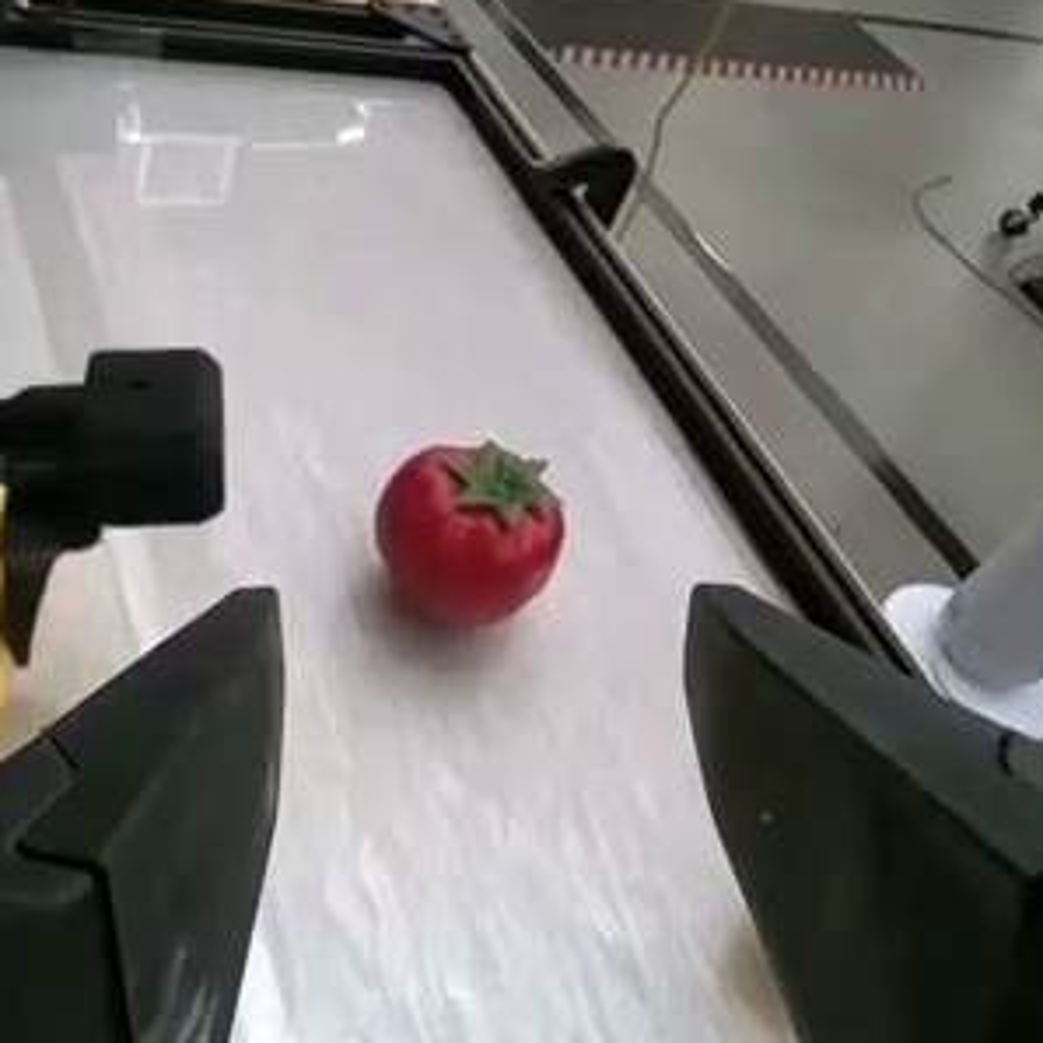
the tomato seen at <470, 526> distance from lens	41.2 centimeters
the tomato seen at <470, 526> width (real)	6.8 centimeters
